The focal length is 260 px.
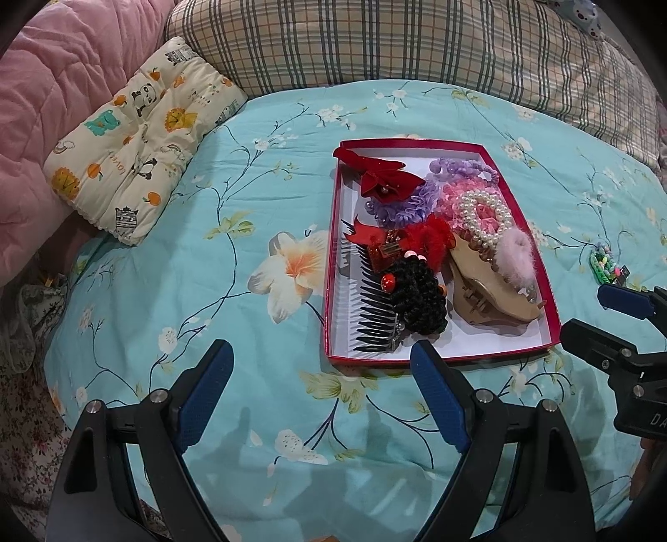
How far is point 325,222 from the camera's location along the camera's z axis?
11.19 inches

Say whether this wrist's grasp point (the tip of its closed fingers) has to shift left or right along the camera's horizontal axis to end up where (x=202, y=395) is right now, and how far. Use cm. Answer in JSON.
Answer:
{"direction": "left", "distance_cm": 4.4}

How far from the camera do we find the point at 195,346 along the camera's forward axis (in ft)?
0.732

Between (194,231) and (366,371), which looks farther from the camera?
(194,231)

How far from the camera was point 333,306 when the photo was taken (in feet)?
0.704

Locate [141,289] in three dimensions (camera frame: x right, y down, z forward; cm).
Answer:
(-23.3, 2.1, 27.7)

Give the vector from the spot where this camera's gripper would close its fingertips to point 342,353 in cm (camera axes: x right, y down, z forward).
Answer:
(1.7, 2.9, 6.7)

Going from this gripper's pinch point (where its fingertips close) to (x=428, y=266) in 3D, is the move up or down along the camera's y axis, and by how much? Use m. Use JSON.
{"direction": "up", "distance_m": 0.041}

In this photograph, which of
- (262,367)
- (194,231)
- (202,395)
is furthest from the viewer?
(194,231)

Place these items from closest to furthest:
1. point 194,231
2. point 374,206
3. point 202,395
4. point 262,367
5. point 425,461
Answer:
1. point 202,395
2. point 425,461
3. point 262,367
4. point 374,206
5. point 194,231

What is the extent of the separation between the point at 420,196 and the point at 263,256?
17.6 cm

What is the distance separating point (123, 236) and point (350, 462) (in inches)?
17.25

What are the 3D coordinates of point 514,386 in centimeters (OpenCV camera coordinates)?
(15.6, 9.1, 14.9)

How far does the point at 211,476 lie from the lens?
0.488 ft

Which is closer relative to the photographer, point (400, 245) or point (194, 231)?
point (400, 245)

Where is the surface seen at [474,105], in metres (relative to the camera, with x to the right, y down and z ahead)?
(0.275, -0.302, 0.329)

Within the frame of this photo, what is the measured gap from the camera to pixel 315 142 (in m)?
0.363

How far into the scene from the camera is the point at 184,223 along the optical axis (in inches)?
13.09

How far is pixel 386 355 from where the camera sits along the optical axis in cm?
19.5

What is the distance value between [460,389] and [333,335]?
0.446 feet

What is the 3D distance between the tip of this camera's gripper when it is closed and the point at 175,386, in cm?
7.6

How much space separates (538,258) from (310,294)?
0.232m

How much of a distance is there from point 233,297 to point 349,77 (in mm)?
477

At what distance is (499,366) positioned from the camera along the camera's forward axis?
0.162 meters

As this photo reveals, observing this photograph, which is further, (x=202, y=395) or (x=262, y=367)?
(x=262, y=367)

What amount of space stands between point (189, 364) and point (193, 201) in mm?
254

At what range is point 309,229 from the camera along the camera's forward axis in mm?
282
